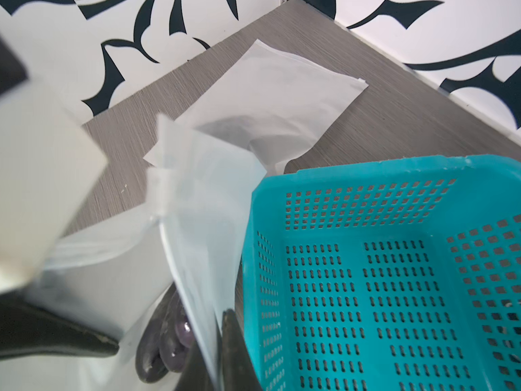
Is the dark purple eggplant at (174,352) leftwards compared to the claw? Yep.
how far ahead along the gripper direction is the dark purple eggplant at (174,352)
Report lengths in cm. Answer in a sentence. Along the tool axis, the dark purple eggplant at (174,352) sits beyond the tool tip by 7.2 centimeters.
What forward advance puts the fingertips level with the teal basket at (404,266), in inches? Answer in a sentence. The fingertips would draw even with the teal basket at (404,266) after a forward move of 5.8 inches.
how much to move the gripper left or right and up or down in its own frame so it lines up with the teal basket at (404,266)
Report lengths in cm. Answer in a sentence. It's 21.4 centimeters right and 11.2 centimeters down in the gripper's frame.
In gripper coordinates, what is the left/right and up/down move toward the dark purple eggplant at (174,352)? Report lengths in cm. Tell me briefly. Move 5.3 centimeters left and 14.6 centimeters down.
